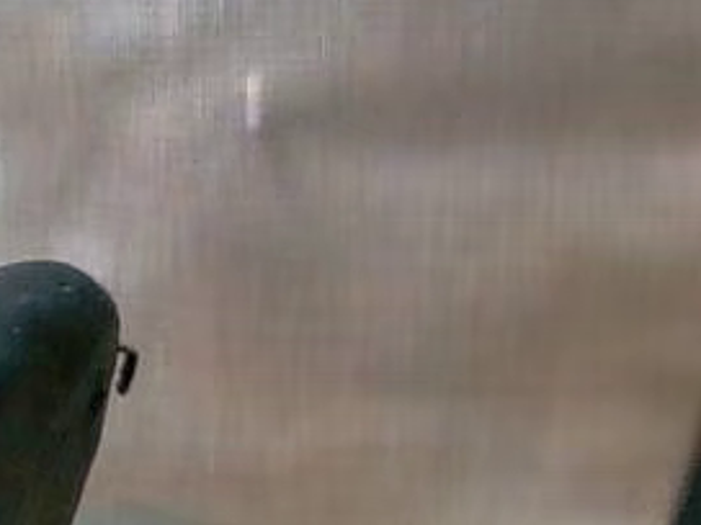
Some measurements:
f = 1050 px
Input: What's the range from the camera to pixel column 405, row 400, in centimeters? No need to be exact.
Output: 18 cm
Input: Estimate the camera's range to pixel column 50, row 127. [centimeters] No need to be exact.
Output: 15 cm
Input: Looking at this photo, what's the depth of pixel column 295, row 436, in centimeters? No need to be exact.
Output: 19 cm
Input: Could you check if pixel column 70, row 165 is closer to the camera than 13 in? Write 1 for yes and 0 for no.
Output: 1
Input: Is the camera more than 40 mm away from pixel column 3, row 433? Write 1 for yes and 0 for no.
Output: 1
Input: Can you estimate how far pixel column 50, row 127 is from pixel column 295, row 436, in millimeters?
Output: 71 mm
